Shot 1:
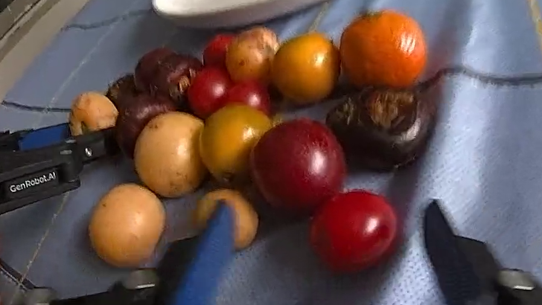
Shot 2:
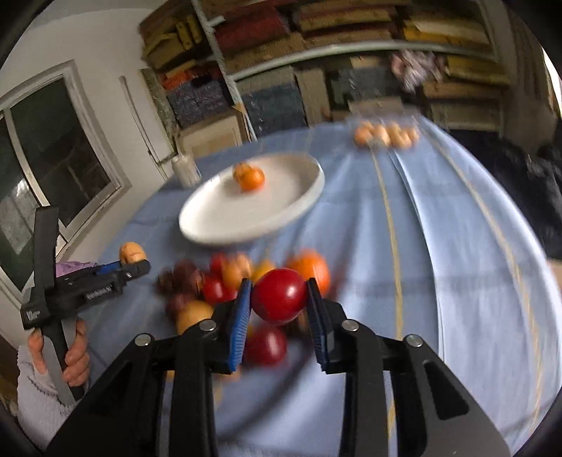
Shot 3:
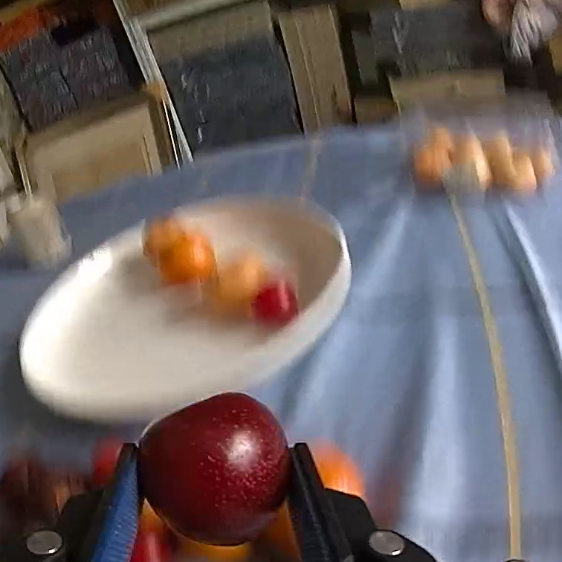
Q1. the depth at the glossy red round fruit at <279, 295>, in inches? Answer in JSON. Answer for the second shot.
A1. {"result_in": 4.1}

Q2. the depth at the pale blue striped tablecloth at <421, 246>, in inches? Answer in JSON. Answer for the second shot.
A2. {"result_in": 7.9}

